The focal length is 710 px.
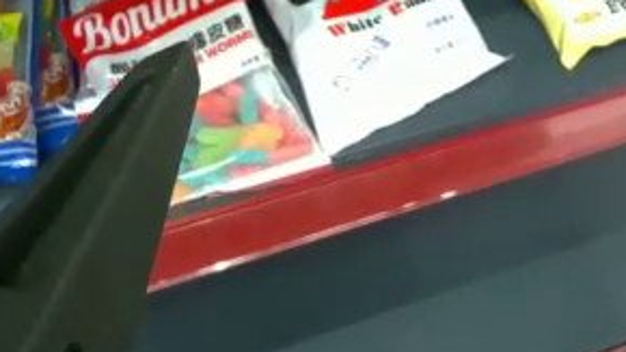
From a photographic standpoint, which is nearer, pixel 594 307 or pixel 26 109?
pixel 26 109

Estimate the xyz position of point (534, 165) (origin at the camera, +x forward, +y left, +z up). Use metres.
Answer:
(0.472, -0.152, 0.006)

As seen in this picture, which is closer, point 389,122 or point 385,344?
point 389,122

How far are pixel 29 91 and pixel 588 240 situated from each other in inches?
24.70

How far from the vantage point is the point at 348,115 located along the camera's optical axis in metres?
0.448

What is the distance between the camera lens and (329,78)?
1.487 feet

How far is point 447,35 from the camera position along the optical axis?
461 mm

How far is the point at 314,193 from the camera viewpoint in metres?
0.441

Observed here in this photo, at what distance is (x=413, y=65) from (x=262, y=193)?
0.126 meters

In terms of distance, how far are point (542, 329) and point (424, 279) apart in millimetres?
143

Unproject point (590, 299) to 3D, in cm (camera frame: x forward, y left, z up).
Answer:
(78.2, -31.4, -14.1)

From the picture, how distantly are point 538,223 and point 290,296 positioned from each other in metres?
0.305

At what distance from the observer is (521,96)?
0.456 m

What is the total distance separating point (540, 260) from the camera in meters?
0.812

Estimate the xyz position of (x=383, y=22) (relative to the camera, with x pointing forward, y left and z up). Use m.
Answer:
(0.464, -0.046, 0.102)

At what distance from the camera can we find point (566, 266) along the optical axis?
805 mm

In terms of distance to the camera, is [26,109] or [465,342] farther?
[465,342]

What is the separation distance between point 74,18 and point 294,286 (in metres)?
0.443

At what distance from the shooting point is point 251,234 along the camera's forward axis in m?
0.446

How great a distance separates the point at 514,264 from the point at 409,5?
0.445 m

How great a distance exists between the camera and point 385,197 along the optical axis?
17.99 inches
